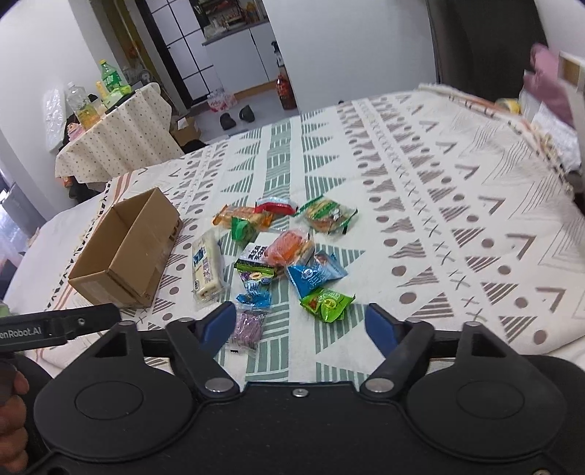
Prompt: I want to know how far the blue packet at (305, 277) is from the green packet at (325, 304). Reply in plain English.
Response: The 3D distance between the blue packet at (305, 277) and the green packet at (325, 304) comes to 2 inches.

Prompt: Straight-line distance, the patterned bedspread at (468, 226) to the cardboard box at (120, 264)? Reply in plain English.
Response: A string stretched from the patterned bedspread at (468, 226) to the cardboard box at (120, 264) would measure 19 inches.

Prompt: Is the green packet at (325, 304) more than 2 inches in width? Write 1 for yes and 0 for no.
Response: 0

